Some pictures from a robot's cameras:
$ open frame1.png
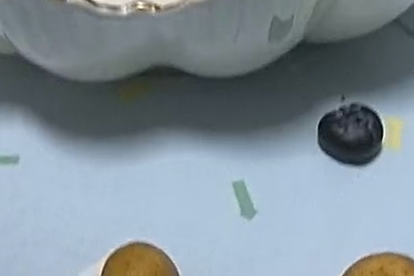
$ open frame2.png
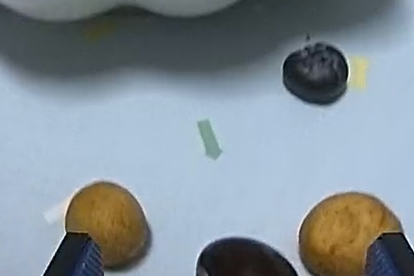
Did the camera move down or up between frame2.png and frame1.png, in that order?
up

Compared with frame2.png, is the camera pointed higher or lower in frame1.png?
higher

